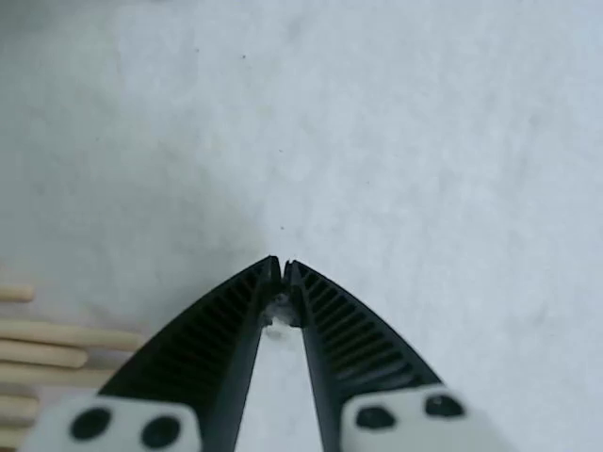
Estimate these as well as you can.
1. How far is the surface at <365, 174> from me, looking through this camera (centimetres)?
18.3 cm
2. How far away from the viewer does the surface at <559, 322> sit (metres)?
0.198 m
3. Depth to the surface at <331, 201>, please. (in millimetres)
179 mm
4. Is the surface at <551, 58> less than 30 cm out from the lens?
yes
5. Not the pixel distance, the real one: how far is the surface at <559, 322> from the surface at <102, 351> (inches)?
7.7 in
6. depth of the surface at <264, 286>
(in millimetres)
126 mm
